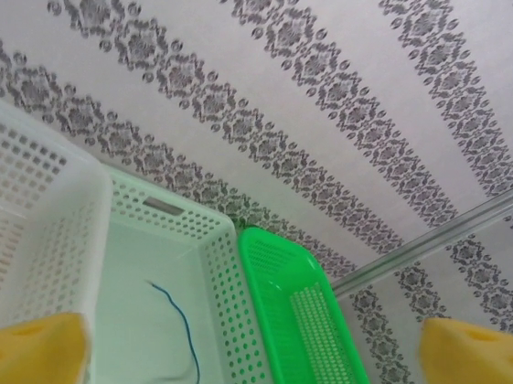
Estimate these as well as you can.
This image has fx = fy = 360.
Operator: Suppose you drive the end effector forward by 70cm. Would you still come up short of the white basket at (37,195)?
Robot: Nope.
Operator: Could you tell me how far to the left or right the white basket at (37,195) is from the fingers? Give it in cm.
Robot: 24.0cm left.
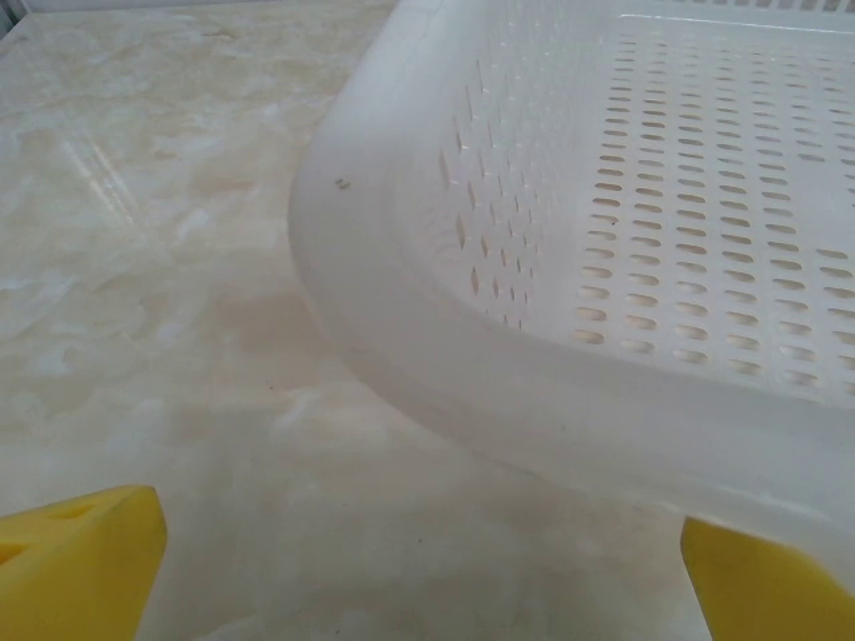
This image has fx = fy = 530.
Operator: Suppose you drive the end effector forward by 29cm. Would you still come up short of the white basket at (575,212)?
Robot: Nope.
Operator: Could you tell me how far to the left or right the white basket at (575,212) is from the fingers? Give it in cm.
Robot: 5.9cm right.
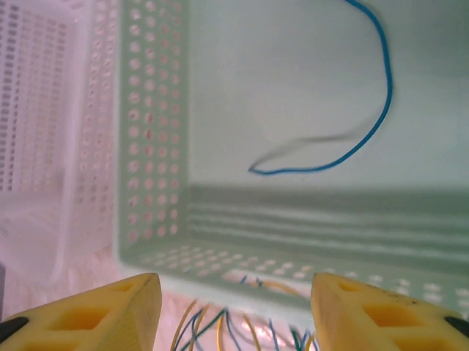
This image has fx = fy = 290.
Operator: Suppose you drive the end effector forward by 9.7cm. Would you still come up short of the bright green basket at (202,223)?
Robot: Yep.
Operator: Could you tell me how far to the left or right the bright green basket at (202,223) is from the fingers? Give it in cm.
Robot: 3.2cm left.
